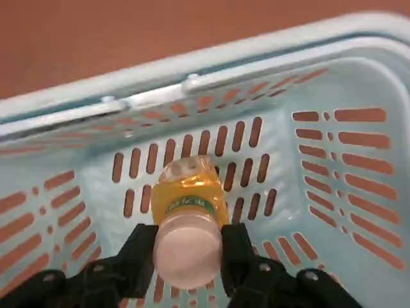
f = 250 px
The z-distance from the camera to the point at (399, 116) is 15 cm.
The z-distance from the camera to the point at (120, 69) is 29 cm.
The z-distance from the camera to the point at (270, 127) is 31 cm.
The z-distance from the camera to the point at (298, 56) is 12 cm.
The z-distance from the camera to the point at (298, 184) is 32 cm.
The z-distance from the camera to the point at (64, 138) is 18 cm.
